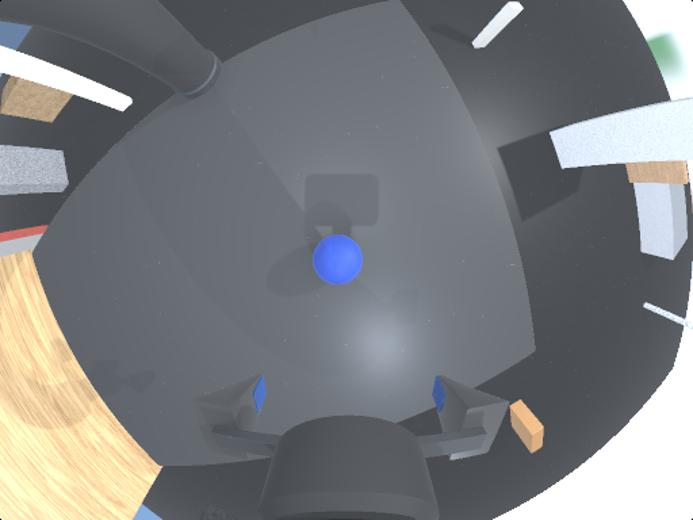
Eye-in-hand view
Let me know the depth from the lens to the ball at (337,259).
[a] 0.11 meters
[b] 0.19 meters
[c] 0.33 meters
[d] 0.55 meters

c

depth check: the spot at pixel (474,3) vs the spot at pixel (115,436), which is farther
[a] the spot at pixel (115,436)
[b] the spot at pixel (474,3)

b

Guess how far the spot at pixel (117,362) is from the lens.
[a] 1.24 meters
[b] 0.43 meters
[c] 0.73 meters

b

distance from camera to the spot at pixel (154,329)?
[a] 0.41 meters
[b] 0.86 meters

a

